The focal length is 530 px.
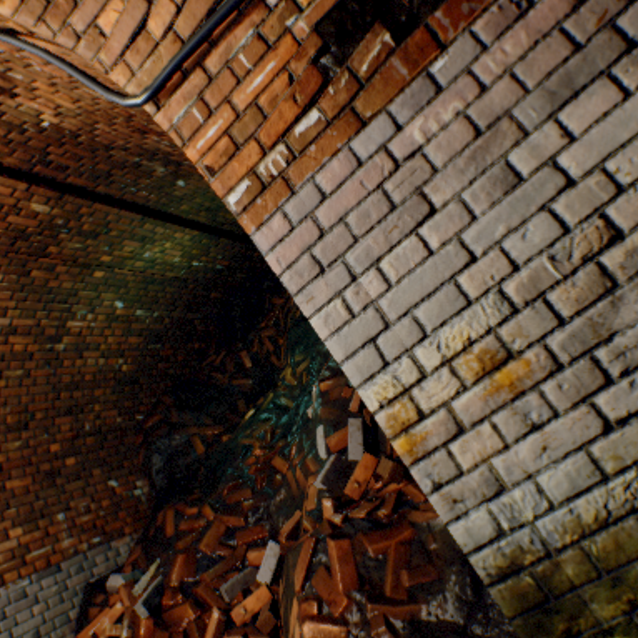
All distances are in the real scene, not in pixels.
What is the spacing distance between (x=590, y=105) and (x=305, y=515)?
334cm

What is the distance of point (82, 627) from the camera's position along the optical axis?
16.6 feet

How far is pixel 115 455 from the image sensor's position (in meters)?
6.52

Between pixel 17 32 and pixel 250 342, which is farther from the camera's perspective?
pixel 250 342

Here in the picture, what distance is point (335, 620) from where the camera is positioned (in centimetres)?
275

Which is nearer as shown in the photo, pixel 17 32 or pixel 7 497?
pixel 17 32

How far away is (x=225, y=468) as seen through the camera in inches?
207

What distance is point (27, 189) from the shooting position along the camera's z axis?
4.27m

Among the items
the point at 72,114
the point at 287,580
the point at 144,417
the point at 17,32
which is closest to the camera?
the point at 17,32

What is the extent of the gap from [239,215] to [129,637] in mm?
3756

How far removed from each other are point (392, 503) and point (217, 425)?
423 cm

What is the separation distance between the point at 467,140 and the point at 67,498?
5.82 m

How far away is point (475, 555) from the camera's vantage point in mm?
1506

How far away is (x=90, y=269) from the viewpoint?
5.75 meters

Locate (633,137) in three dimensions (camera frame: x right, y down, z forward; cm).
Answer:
(79, -46, 136)

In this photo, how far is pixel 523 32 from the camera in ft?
4.83

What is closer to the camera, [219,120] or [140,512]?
[219,120]

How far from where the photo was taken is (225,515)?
4753 millimetres

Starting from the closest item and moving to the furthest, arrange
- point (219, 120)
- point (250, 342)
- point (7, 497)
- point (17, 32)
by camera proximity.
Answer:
point (219, 120) < point (17, 32) < point (7, 497) < point (250, 342)

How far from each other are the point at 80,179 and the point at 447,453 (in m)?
4.25

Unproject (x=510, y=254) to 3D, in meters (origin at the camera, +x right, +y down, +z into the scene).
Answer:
(0.53, -0.18, 1.48)

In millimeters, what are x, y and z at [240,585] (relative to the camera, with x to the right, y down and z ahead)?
(-643, 2153, 4349)

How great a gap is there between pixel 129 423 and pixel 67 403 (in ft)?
3.14
